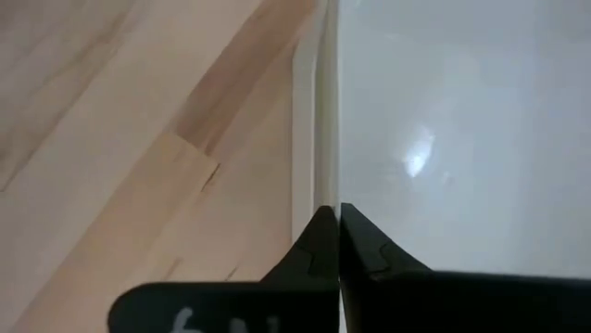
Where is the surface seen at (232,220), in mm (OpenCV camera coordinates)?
(-41, 35, 195)

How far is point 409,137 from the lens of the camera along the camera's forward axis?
7.89 inches

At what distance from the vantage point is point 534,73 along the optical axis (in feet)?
0.69

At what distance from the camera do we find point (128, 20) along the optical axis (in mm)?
169

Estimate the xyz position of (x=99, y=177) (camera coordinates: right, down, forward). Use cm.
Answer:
(-11.3, 0.6, 17.3)

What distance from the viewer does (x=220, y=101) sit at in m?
0.19

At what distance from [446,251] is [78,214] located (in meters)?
0.24

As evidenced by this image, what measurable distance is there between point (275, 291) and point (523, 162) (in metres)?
0.25

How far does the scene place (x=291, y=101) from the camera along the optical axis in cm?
19.8

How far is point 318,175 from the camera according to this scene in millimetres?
202

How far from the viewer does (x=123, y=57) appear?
0.17 metres

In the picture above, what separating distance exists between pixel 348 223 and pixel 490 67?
188 millimetres

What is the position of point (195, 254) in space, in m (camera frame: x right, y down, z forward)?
(-0.064, 0.056, 0.191)

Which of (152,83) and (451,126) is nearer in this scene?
(152,83)

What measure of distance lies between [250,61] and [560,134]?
0.756ft

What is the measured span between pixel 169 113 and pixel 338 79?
106 millimetres

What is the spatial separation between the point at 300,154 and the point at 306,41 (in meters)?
0.07

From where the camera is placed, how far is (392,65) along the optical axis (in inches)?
7.67

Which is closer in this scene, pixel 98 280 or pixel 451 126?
pixel 98 280

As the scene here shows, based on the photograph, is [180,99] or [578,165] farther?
[578,165]

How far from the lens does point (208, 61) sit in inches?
7.18
